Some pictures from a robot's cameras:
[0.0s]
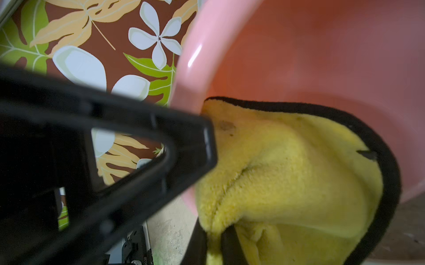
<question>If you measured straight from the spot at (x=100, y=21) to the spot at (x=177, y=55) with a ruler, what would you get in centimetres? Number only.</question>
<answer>19.5</answer>
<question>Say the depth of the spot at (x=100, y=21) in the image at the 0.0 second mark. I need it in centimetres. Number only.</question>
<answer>34.9</answer>
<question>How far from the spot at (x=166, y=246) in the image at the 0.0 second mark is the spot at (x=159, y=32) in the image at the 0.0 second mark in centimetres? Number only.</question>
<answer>48.7</answer>
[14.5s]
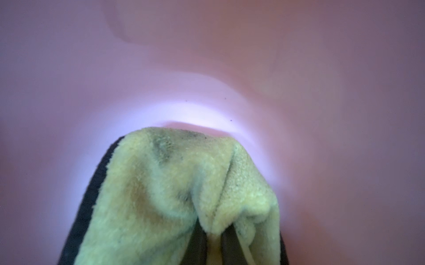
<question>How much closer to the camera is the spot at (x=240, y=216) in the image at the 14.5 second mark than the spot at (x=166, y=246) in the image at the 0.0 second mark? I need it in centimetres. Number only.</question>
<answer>19.5</answer>
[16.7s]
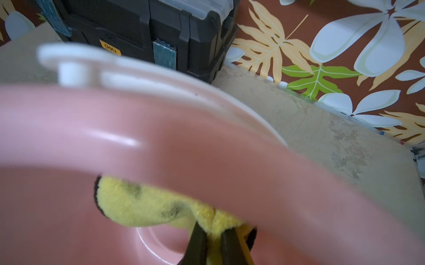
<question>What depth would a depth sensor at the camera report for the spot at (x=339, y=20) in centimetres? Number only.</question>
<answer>32.8</answer>
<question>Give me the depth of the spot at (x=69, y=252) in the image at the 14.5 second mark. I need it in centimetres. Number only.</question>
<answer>7.8</answer>
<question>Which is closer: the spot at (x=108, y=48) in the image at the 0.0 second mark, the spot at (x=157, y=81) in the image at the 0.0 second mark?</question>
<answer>spot at (x=108, y=48) in the image at the 0.0 second mark</answer>
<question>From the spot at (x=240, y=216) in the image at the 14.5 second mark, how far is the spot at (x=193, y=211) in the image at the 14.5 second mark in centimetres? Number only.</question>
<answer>3.2</answer>
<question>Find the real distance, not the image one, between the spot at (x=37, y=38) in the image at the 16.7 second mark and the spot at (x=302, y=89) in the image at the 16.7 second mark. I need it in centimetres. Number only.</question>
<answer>76.9</answer>
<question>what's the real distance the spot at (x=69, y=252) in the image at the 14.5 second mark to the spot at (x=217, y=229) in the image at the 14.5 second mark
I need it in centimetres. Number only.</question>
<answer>7.9</answer>
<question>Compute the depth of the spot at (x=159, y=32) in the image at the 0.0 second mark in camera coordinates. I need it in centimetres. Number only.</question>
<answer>41.5</answer>
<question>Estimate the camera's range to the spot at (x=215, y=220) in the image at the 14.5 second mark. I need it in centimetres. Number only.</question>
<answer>8.7</answer>
